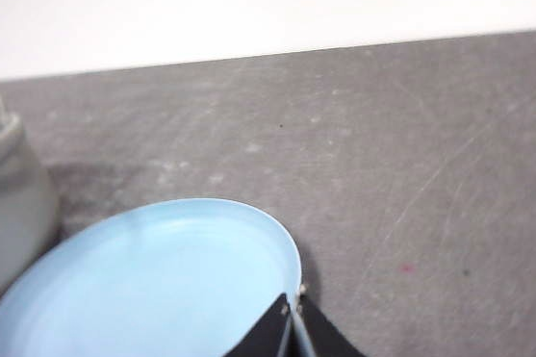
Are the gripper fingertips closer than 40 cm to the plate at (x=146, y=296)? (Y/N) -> Y
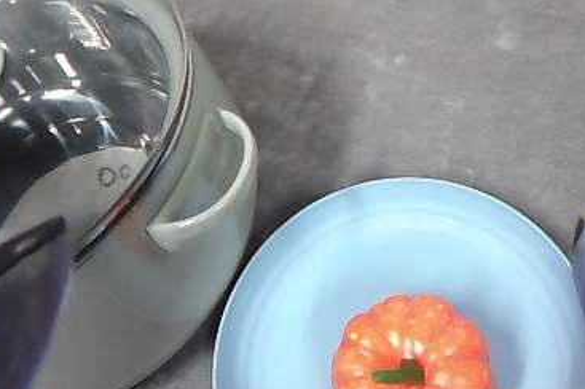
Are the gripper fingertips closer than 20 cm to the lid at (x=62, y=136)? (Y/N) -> N
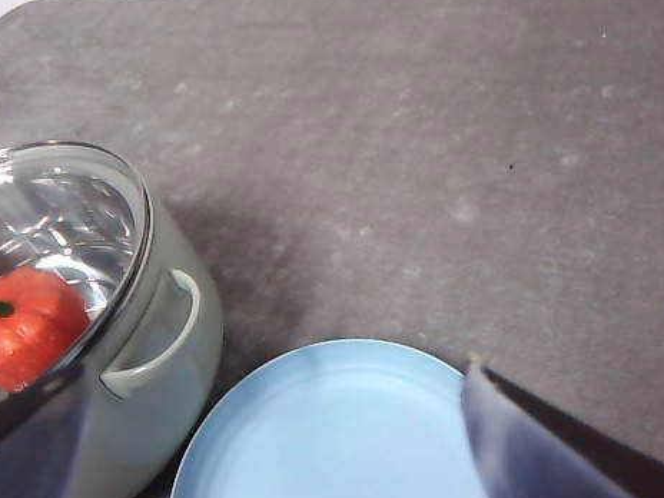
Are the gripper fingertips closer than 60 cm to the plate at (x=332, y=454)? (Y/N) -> Y
